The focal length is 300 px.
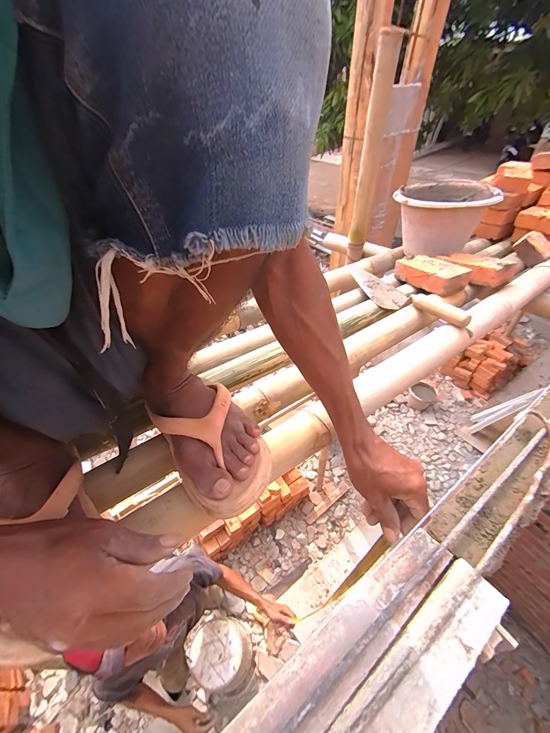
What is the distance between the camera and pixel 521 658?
66.82 inches

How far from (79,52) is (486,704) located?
2.629 m

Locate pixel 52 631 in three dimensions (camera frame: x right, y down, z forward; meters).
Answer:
(-0.145, 0.173, 0.197)

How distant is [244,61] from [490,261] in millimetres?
816

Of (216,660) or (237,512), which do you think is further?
(216,660)

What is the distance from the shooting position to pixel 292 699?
0.958ft

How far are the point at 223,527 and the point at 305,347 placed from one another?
1.890 meters

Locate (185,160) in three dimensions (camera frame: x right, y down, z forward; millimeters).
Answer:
(-33, -76, 112)

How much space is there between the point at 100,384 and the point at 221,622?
180.6 centimetres

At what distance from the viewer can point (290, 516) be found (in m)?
2.249

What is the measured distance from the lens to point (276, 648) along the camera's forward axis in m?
1.711

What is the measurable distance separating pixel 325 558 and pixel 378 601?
78.46 inches

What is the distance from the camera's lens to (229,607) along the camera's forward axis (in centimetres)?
182.8

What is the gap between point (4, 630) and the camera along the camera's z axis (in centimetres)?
24.6

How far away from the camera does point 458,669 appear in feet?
0.993

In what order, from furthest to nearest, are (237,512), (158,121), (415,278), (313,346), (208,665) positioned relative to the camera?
(208,665) > (415,278) > (313,346) > (237,512) > (158,121)

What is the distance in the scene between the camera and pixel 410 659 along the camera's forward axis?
0.302 metres

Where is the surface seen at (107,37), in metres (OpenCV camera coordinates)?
(-0.052, -0.102, 0.093)

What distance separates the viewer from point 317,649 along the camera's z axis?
0.321 m

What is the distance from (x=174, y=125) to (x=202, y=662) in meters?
2.040

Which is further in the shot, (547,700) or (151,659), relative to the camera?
(547,700)

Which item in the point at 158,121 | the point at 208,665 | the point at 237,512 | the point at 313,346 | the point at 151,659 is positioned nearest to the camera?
the point at 158,121

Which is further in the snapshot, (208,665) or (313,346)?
(208,665)
